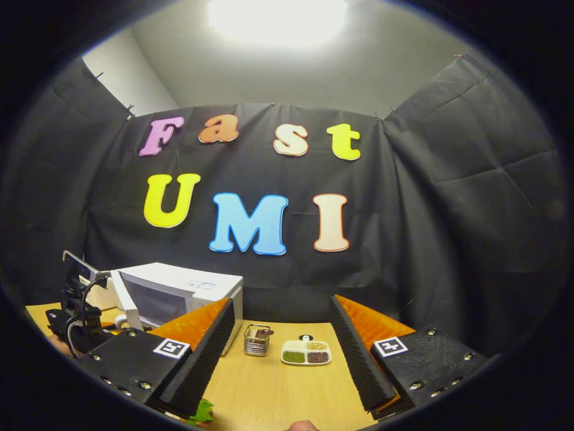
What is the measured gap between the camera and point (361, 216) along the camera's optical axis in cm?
86.3

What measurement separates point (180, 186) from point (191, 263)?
1.398 ft

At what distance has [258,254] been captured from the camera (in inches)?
32.09

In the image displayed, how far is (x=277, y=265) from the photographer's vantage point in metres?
0.810

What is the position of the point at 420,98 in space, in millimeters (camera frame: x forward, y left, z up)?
(584, -645, 643)

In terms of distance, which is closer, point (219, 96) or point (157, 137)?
point (157, 137)

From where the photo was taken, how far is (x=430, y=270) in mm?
554

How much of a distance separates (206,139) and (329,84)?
5.603ft

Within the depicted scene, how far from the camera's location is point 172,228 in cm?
79.7

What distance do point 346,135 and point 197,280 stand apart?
3.528 ft

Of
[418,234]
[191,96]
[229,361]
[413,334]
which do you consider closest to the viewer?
[413,334]

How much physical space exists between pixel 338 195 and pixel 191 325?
877 millimetres

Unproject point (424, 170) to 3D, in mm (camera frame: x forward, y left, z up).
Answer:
(642, -587, 218)

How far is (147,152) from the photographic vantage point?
2.789ft

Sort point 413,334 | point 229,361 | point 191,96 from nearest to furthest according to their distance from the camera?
1. point 413,334
2. point 229,361
3. point 191,96

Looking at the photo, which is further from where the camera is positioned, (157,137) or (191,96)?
(191,96)

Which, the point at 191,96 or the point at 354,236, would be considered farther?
the point at 191,96

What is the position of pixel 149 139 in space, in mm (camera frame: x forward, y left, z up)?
(869, 845, 538)

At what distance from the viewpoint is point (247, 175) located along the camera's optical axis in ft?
2.895

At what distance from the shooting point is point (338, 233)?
849 mm

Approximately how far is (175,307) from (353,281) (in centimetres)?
77.6

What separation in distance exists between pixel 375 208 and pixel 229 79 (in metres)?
2.256

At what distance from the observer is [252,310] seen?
29.53 inches
